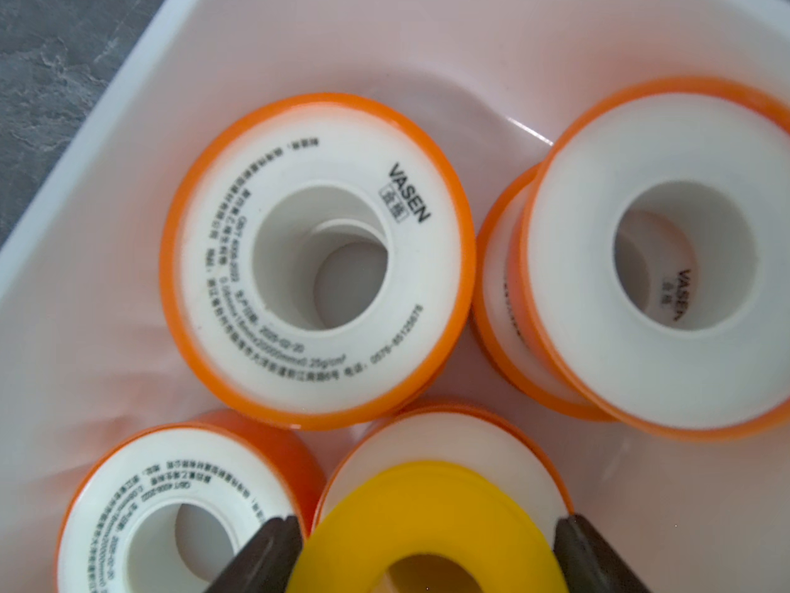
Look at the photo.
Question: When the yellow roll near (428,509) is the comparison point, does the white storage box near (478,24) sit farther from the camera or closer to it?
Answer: farther

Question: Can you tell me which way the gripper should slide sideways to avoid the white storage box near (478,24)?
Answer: left

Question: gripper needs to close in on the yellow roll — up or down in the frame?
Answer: up

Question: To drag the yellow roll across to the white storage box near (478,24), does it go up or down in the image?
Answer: up

